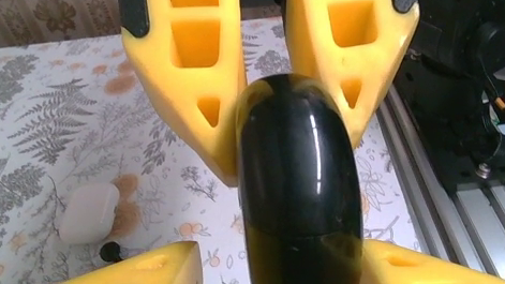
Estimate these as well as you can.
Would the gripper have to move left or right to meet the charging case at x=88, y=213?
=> Left
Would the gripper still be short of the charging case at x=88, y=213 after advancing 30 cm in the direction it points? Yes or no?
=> No
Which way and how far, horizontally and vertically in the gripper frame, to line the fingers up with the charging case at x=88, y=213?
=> Left: 16.0 cm, then down: 17.0 cm
